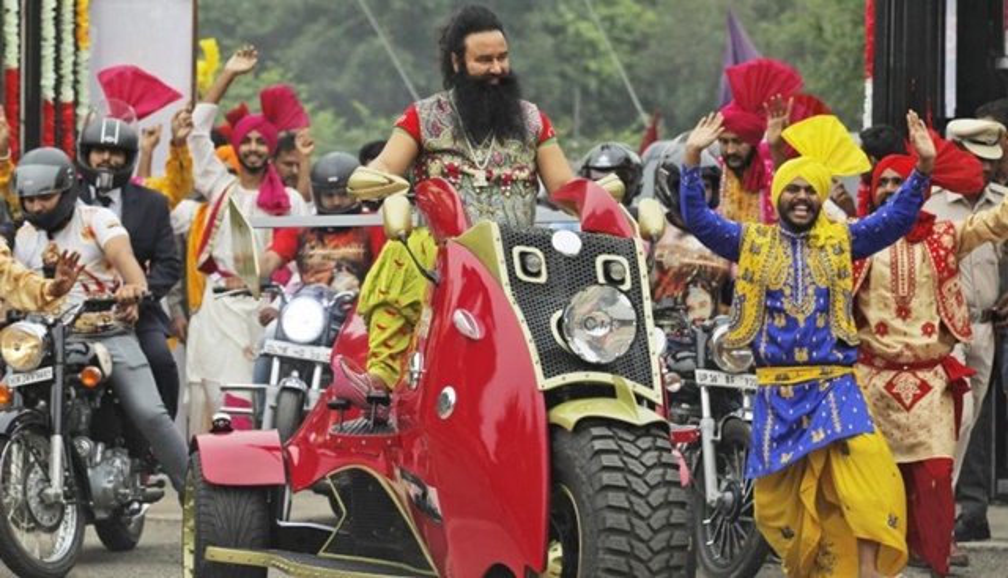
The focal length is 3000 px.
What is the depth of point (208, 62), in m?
20.312
